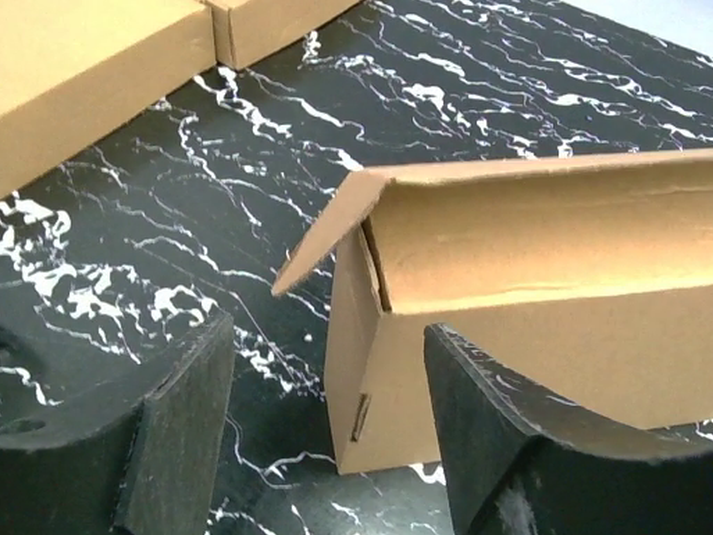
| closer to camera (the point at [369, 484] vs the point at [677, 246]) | the point at [677, 246] |
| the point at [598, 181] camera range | 19.4 centimeters |
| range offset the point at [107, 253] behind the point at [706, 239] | 18.2 centimeters |
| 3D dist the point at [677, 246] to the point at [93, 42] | 43.3 centimeters |
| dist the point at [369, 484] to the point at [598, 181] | 21.0 centimeters |
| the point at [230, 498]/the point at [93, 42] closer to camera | the point at [230, 498] |
